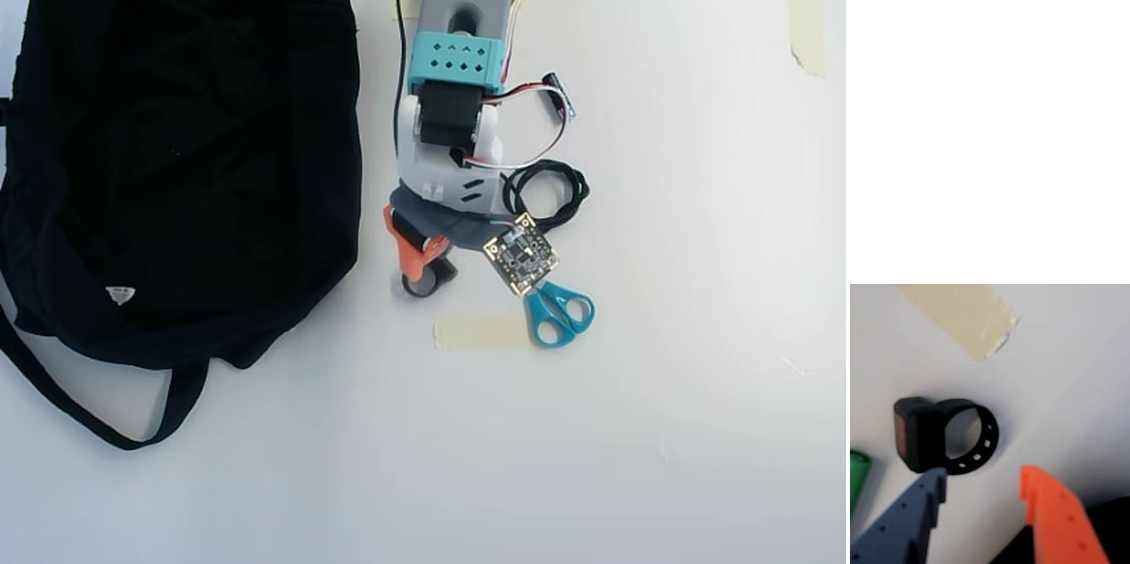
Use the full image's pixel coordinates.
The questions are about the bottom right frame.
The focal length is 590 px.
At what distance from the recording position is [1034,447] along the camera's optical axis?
246mm

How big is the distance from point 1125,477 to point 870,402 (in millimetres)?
113

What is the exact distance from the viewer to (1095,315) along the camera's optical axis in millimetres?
246

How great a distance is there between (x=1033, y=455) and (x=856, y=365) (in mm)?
81

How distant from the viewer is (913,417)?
205 mm

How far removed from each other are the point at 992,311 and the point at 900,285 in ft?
0.122

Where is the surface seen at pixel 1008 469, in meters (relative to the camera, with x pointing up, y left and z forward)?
(-0.019, -0.007, 0.244)

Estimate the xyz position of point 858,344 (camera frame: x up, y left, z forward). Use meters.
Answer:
(0.030, 0.049, 0.221)

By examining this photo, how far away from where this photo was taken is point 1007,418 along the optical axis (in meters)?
0.240

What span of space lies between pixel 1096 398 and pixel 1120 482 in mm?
39

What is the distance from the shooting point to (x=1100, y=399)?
25.1 centimetres

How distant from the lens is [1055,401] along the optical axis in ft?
0.805

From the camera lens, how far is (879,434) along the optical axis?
0.744 ft

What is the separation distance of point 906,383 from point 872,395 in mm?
14

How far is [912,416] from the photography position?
205mm

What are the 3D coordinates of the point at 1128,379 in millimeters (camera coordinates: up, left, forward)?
(19, -58, 253)

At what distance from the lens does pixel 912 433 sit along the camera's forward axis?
0.206 meters

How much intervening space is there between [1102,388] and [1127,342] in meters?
0.022
